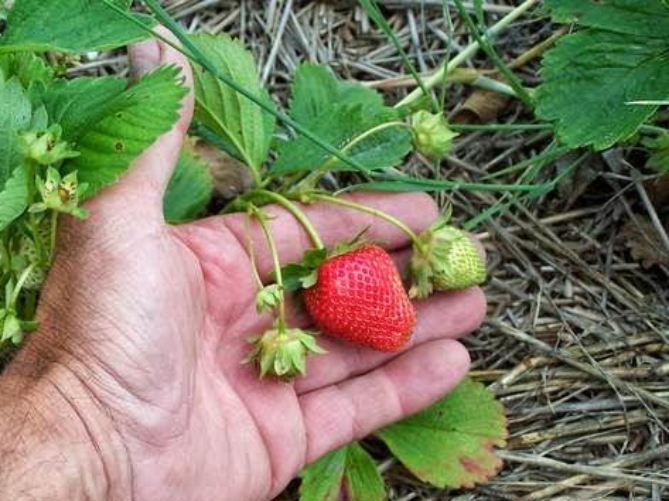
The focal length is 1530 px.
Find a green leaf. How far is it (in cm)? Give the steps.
Position in the image: (232, 102)
Endpoints: (210, 34), (259, 174)
Apparent size = √((259 - 210)² + (174 - 34)²) = 148 px
True size ≈ 5.0 cm
Distance from the camera = focal length · true size / apparent size = 1530 · 5.0 / 148 = 51.7 cm
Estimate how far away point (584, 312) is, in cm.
55.8
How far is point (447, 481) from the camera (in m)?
0.531
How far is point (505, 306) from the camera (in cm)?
56.2
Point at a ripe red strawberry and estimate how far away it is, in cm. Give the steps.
Position in the image: (362, 299)
Endpoints: (318, 266), (409, 337)
Apparent size = √((409 - 318)² + (337 - 266)²) = 115 px
True size ≈ 3.8 cm
Distance from the camera = focal length · true size / apparent size = 1530 · 3.8 / 115 = 50.6 cm
